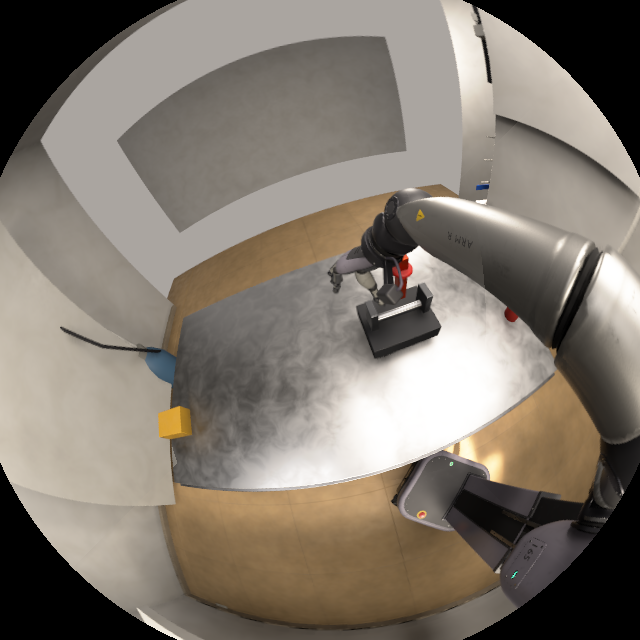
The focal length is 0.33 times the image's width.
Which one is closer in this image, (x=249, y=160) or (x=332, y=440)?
(x=332, y=440)

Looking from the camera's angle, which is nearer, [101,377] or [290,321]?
[290,321]

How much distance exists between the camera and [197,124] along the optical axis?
2.364 metres

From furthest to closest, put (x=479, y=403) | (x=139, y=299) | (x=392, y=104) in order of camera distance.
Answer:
1. (x=392, y=104)
2. (x=139, y=299)
3. (x=479, y=403)

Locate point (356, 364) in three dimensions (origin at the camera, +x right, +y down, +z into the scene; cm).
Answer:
(9.4, 11.4, 52.8)

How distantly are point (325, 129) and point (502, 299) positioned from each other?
499.4 centimetres

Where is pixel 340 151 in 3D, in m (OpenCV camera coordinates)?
(0.453, -3.719, 3.610)

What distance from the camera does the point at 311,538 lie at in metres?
0.811

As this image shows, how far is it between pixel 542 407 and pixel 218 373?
1.954 meters

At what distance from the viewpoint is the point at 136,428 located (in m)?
1.060

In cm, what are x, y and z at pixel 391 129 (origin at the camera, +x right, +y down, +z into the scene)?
(162.3, -432.4, 320.8)

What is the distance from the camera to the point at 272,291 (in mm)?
753

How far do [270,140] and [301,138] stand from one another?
25.34 inches

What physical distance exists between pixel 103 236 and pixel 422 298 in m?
2.841

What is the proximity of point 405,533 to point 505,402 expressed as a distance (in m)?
1.110

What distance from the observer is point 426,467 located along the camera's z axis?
75.4 cm

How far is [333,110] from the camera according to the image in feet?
9.137

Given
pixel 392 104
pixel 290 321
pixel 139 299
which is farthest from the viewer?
pixel 392 104

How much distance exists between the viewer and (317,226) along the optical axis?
243.6 centimetres

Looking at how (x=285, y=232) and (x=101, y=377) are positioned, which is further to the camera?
(x=285, y=232)

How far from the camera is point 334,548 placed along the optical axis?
74.3 cm

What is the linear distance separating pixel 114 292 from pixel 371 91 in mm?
5580

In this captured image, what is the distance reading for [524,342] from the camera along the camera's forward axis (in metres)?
0.403
